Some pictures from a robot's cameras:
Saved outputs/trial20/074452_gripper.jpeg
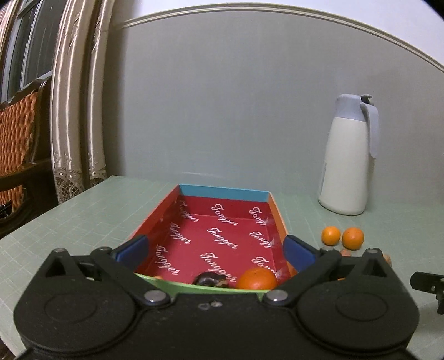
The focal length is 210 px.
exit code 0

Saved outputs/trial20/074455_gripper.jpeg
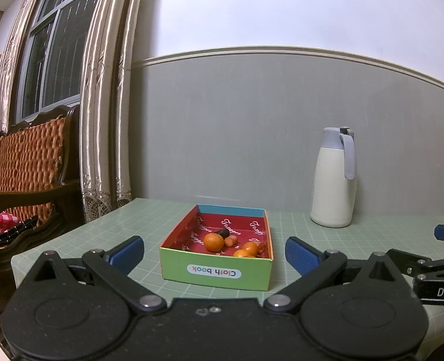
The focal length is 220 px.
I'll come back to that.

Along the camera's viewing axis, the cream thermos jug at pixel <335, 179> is 50.8 cm out.
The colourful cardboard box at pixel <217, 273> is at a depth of 29.0 cm.
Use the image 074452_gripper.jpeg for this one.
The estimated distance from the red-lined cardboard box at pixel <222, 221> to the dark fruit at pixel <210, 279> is 17.4 cm.
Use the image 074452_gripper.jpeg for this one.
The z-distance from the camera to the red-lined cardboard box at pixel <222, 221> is 36.1 cm.
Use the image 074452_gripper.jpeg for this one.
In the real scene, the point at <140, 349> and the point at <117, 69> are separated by 74.4 cm, point to point.
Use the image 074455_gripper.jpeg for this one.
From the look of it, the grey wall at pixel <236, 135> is 71.3 cm from the camera.
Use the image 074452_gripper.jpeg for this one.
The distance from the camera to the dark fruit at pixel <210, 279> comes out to 19.0 cm.
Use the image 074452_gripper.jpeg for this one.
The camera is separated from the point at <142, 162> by 62.9 cm.
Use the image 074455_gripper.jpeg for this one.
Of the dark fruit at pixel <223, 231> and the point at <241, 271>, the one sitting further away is the dark fruit at pixel <223, 231>.
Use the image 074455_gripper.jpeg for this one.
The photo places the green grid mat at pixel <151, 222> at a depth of 54.5 cm.
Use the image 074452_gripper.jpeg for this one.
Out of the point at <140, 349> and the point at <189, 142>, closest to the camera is the point at <140, 349>.
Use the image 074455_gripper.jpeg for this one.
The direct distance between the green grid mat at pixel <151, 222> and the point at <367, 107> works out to 77.2 cm.
